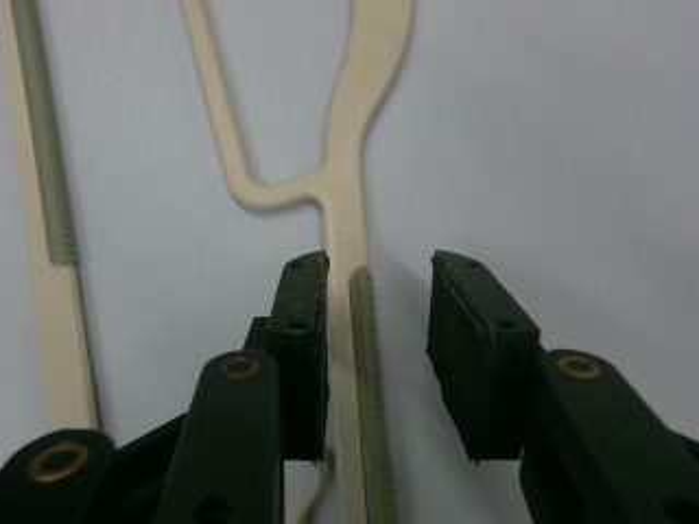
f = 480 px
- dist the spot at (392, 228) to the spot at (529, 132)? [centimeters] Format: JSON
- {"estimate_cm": 4.6}
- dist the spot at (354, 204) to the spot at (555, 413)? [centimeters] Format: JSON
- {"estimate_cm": 7.6}
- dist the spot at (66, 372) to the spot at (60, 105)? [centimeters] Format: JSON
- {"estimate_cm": 7.8}
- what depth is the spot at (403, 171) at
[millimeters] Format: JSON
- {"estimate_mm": 127}
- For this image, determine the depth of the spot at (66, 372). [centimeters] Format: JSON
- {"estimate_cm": 11.8}
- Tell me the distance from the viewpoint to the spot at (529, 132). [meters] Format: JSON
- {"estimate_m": 0.128}
